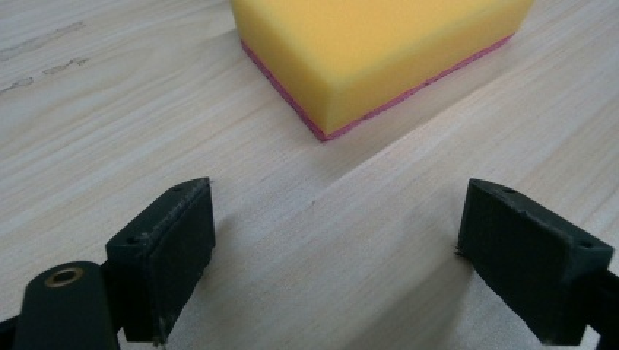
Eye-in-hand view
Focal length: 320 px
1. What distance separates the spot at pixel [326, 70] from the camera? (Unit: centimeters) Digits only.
10.0
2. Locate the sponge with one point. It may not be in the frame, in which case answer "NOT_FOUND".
[380, 50]
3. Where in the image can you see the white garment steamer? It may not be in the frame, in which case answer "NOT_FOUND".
NOT_FOUND
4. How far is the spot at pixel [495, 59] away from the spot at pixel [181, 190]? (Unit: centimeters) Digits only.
14.6
